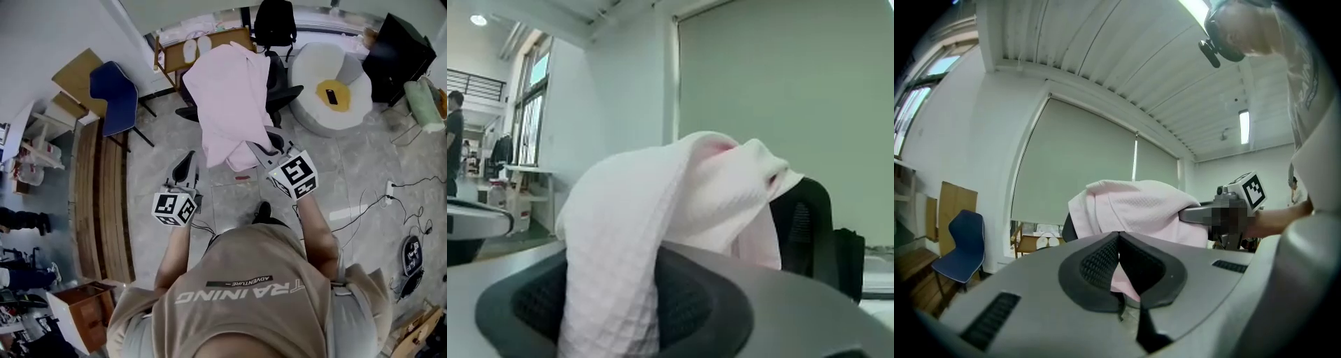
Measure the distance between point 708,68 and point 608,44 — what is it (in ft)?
3.936

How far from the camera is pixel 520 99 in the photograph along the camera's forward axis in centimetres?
437.6

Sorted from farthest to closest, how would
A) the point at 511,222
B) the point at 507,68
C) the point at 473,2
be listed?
the point at 507,68, the point at 473,2, the point at 511,222

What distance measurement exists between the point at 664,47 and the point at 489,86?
7.031 metres

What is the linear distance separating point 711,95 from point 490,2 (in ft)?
7.647

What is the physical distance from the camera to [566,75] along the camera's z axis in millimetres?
2275

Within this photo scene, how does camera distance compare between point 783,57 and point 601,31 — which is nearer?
point 783,57

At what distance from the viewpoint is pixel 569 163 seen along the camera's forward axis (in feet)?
7.171

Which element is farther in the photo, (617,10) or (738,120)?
(617,10)

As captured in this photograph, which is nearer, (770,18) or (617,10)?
(770,18)

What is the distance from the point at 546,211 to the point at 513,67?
6.047 meters

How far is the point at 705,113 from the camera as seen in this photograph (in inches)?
58.83

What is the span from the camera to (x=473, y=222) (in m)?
0.134

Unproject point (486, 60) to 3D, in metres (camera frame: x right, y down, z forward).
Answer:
(-6.097, -3.895, 3.933)

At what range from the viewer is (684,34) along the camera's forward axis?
4.989 ft

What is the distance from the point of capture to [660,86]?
1454 millimetres

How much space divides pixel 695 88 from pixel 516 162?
17.099 feet

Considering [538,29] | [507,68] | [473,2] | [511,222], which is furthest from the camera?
[507,68]

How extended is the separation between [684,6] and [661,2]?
22.5cm

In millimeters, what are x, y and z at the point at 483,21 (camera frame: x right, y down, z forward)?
(-5397, -4647, 2915)

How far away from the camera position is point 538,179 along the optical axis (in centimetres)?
205.9

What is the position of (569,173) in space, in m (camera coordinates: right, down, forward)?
(-1.223, -0.040, 2.196)

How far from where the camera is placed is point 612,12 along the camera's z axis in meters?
1.595
